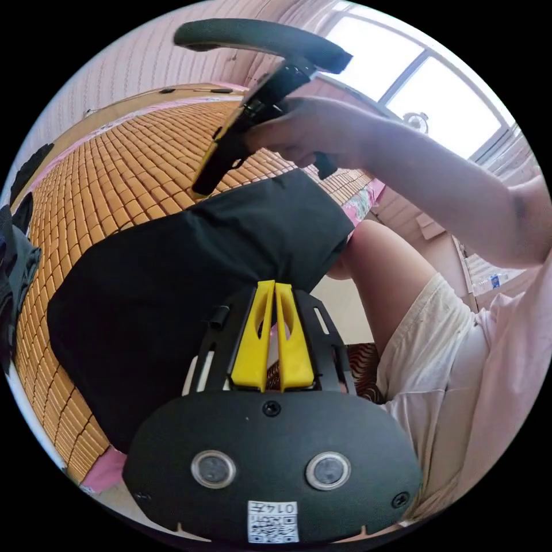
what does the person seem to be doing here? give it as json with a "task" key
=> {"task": "handling a black piece of cloth on a bed with hand-held grippers"}
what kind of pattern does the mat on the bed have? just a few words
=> a grid of small tan tiles
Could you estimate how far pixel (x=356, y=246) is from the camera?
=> 37.5 cm
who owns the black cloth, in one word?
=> unknown
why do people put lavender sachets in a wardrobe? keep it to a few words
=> to keep moths away and smell nice
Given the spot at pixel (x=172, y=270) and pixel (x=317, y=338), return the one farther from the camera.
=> The spot at pixel (x=172, y=270)
